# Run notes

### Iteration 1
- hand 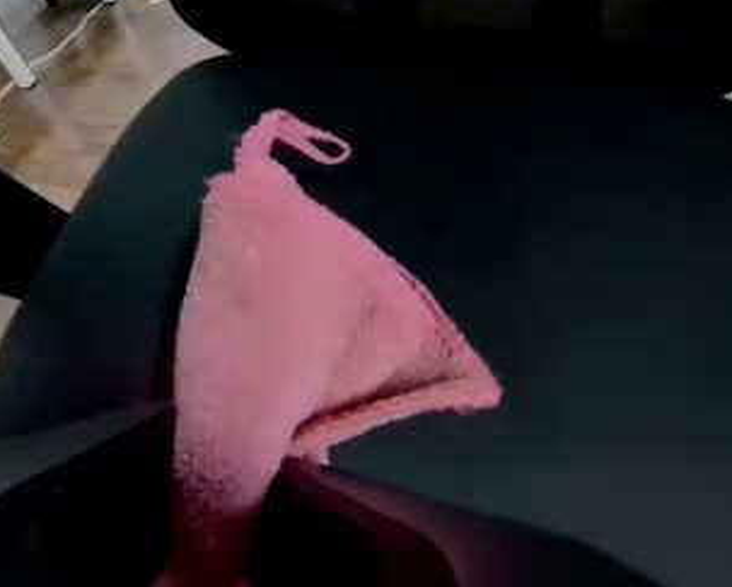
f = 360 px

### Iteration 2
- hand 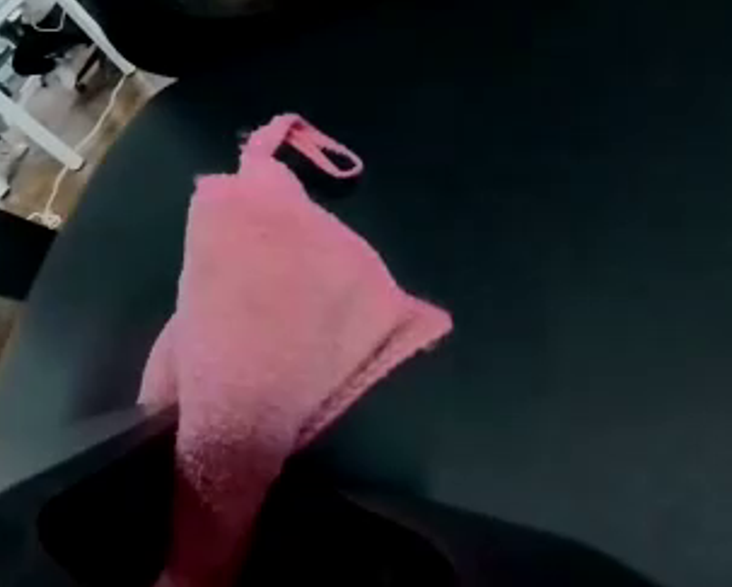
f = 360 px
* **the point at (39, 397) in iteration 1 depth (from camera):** 10 cm
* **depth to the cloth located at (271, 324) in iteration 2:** 9 cm
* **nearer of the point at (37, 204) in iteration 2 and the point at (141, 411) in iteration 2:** the point at (141, 411) in iteration 2
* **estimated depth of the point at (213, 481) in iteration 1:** 9 cm
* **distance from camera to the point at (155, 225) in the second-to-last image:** 14 cm
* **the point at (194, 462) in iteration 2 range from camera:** 8 cm
